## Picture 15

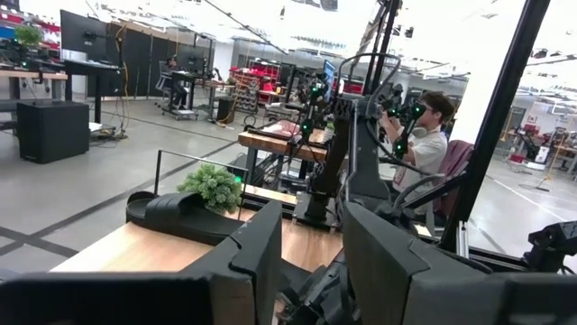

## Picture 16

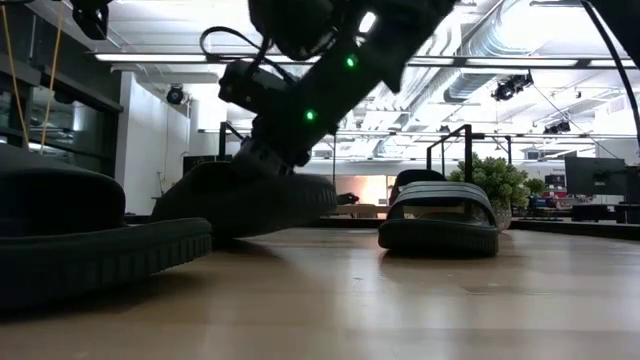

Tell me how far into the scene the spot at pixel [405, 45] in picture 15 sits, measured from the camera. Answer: That's 456 cm.
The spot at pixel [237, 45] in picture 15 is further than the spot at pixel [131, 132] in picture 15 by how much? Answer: Looks like 83 cm.
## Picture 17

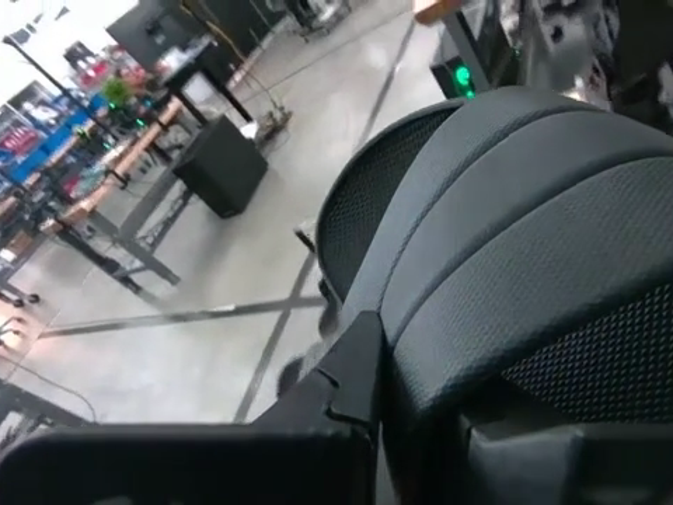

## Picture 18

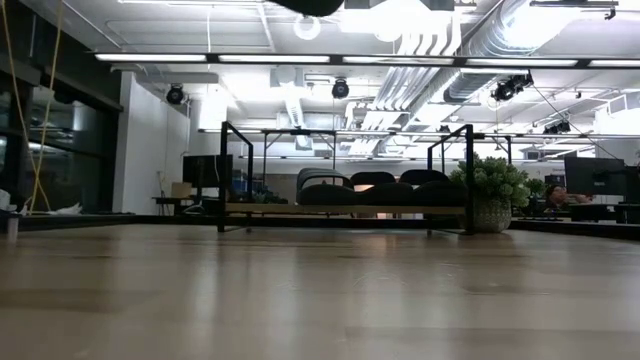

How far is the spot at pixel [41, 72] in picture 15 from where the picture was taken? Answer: It's 301 cm away.
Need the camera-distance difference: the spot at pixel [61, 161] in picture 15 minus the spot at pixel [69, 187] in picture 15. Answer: It's 50 cm deeper.
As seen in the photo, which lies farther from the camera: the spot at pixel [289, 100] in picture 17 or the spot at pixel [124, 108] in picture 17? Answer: I think the spot at pixel [289, 100] in picture 17.
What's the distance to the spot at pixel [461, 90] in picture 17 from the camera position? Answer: Looks like 204 cm.
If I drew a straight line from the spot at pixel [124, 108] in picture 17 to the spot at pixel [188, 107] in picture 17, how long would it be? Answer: My estimate is 49 cm.
